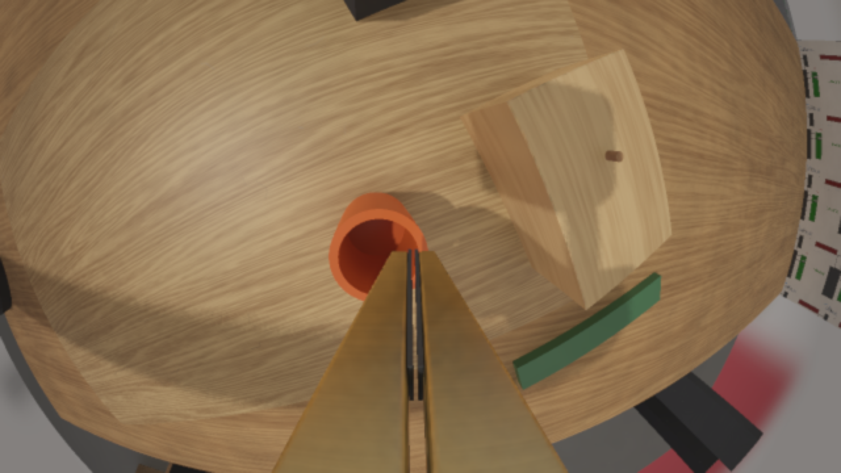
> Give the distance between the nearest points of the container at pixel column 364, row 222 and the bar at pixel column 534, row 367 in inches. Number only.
4.5
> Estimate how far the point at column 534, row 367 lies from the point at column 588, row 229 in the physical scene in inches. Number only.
4.7
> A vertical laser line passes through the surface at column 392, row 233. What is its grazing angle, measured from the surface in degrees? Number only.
90
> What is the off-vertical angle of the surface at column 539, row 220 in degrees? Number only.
0
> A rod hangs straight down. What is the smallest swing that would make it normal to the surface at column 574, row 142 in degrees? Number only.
0
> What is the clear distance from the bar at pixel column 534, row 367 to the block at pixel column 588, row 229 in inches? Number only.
2.5
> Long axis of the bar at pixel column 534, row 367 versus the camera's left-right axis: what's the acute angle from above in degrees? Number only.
22
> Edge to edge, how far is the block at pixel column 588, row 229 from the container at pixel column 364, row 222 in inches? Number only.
1.8
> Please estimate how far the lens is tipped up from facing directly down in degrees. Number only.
19
